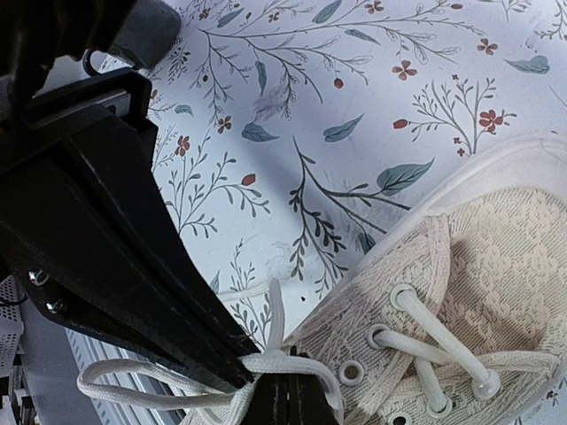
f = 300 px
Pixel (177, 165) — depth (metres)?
It's about 0.237 m away.
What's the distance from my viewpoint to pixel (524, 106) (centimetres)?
The camera is 11.7 cm from pixel (524, 106).
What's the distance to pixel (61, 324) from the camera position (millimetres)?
It's about 81 mm away.
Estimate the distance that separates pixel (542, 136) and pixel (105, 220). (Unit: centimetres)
They're about 13.6 cm apart.
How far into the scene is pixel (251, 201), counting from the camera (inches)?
I'd estimate 7.5 in.
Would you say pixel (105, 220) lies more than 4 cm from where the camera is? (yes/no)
yes
